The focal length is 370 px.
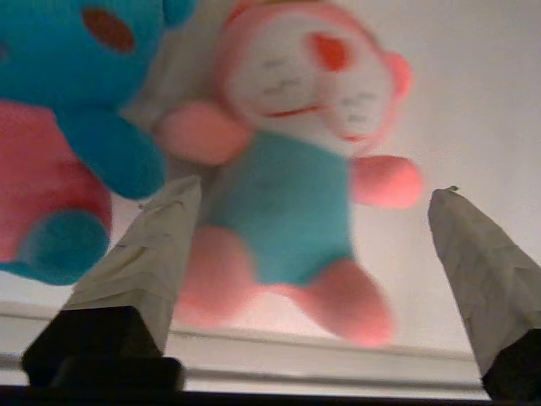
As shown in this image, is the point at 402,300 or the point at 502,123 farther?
the point at 502,123

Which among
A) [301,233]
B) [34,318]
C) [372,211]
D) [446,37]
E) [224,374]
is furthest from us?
[446,37]

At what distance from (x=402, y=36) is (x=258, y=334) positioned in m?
0.290

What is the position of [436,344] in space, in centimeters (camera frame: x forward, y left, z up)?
(33.1, -15.3, -13.0)

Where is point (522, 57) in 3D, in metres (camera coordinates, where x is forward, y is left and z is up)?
(0.398, -0.279, 0.161)

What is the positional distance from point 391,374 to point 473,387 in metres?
0.100

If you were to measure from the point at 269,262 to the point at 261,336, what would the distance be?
0.108m

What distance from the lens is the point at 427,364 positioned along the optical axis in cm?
32.8

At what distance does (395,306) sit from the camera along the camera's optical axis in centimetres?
30.9

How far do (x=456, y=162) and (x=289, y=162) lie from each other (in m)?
0.223

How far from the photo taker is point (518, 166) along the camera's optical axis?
0.385 m

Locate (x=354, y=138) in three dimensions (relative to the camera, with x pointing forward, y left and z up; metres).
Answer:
(0.225, -0.052, 0.040)

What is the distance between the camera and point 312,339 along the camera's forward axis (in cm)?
29.0

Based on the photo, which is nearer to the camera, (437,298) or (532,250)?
(437,298)

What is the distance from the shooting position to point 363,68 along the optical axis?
0.223 meters

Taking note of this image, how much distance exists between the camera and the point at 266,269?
19.3 centimetres

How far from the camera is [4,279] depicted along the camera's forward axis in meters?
0.222

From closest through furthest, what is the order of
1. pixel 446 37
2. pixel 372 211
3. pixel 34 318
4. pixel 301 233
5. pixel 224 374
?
pixel 301 233
pixel 34 318
pixel 224 374
pixel 372 211
pixel 446 37

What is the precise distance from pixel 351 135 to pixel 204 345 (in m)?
0.177

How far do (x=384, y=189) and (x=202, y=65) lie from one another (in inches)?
5.87

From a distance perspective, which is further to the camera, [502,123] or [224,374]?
[502,123]

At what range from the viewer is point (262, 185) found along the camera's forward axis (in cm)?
20.1

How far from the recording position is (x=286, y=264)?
0.195m
